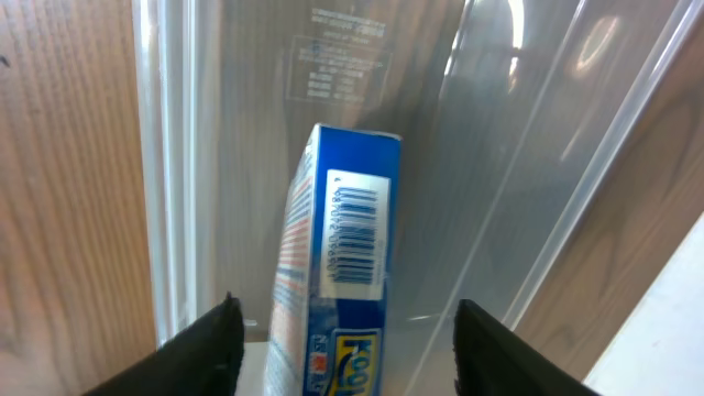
How far back from the lens is the blue box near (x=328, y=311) (cm)? Roughly is fine. Answer: 9 cm
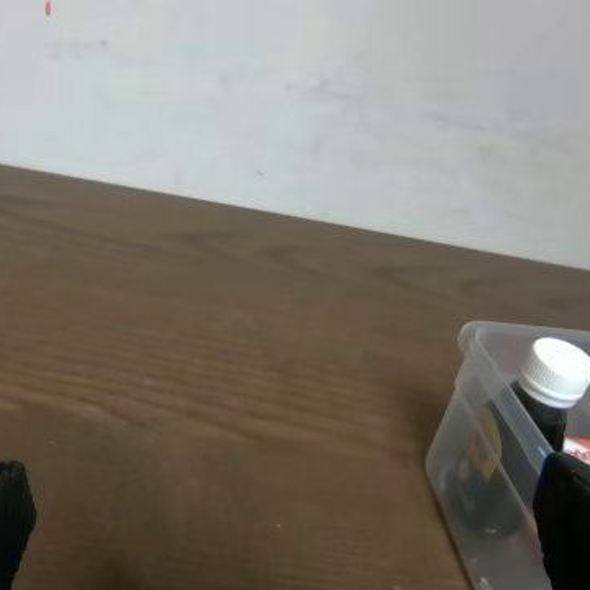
How far back from the lens is the round white cap (cm)? Roughly is fine. Answer: 25 cm
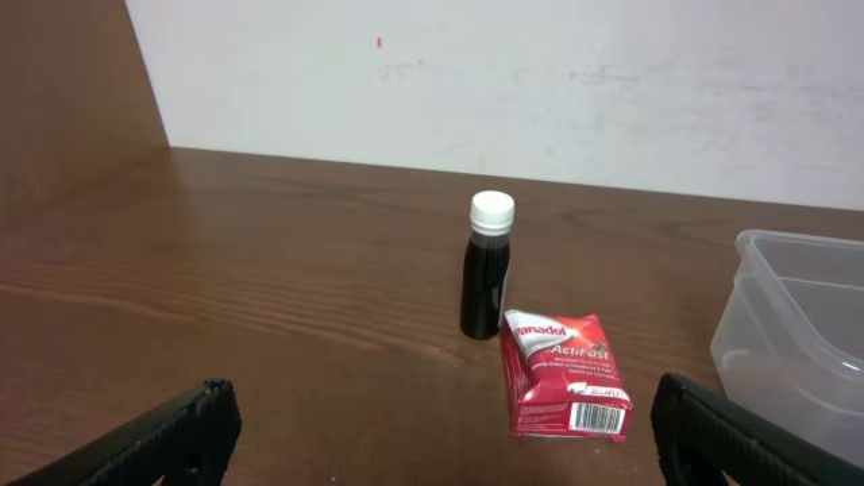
How far back from the lens is the white cap (cm)? Roughly is fine. Answer: 30 cm
